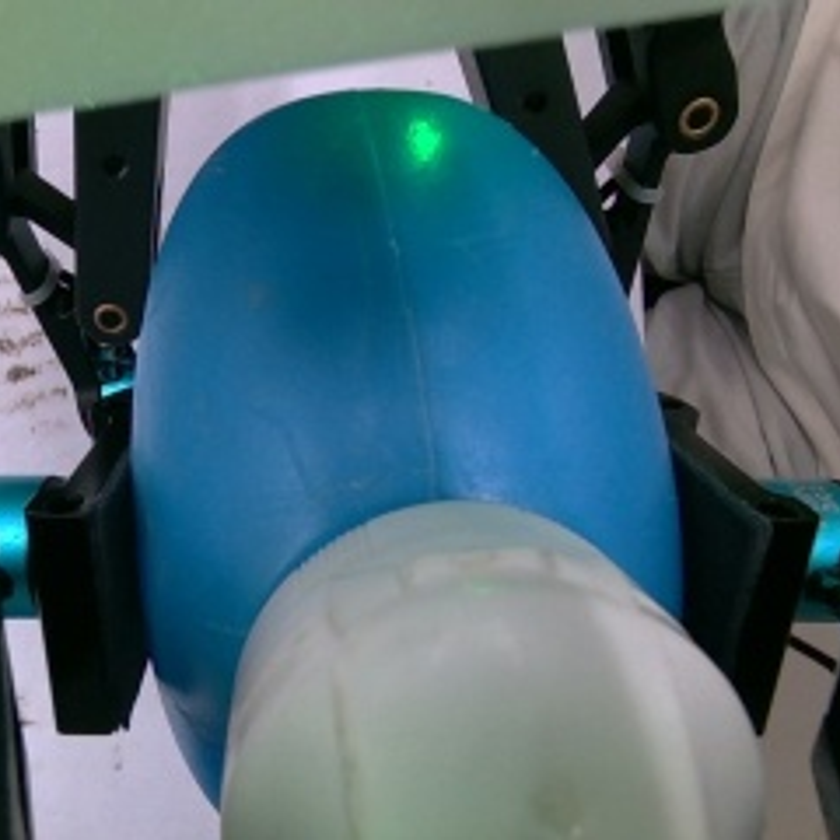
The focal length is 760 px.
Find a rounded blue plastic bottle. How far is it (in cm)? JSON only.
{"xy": [393, 358], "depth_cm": 7.0}
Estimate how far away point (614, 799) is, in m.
0.047
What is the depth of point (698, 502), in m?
0.082
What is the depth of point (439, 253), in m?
0.072
